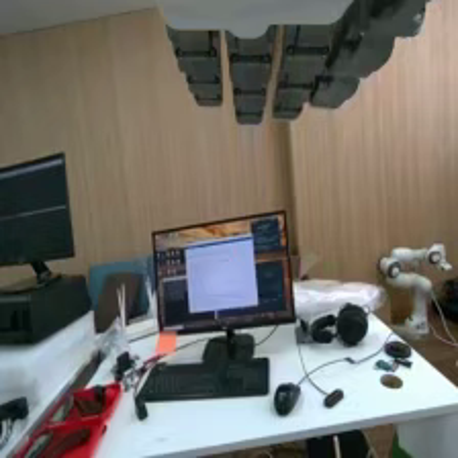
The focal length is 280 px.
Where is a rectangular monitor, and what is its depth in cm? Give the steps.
Pixel: (234, 275)
Endpoints: (159, 279), (289, 268)
Size in pixels = √((289 − 159)² + (279 − 268)²) = 130 px
Real size ≈ 52.4 cm
Distance from the camera = focal length × real size ÷ size in pixels = 280 × 52.4 ÷ 130 = 112.9 cm
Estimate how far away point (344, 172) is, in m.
2.502
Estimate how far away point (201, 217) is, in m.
2.668
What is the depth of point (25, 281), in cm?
129.5
